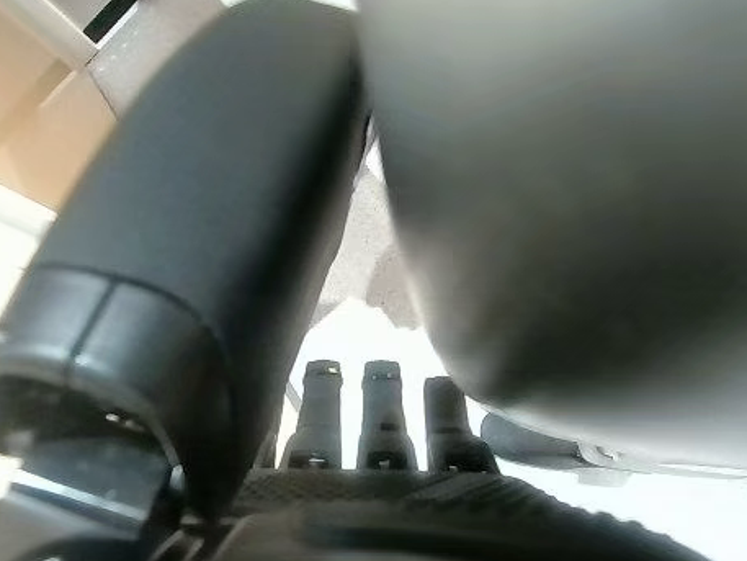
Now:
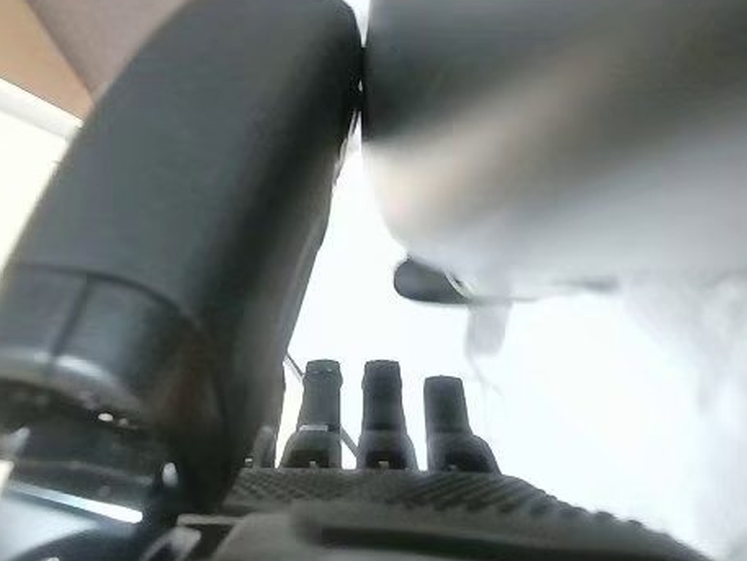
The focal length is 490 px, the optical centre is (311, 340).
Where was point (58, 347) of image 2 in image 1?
moved
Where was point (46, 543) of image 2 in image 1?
moved
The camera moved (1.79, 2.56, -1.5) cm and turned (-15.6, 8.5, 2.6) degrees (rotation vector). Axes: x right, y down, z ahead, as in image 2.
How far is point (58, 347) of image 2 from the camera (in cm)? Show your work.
Same point in image 1: it moved, so can't triangulate
Depth ~ 4.2 cm
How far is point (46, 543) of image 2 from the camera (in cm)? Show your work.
Same point in image 1: it moved, so can't triangulate
Depth ~ 4.9 cm
